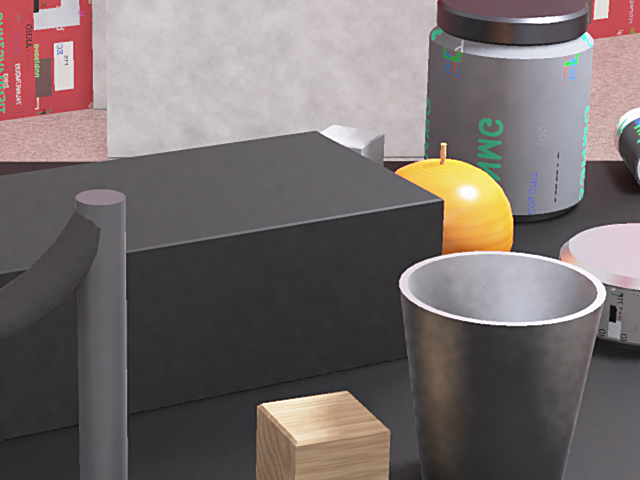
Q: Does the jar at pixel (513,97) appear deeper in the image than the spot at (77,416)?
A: Yes.
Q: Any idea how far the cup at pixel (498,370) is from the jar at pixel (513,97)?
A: The distance is about 34.4cm.
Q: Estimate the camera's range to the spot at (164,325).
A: It's roughly 91.0cm from the lens.
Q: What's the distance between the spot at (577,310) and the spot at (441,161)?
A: Roughly 19.6cm.
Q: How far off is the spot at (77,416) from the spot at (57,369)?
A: 2.4cm or so.
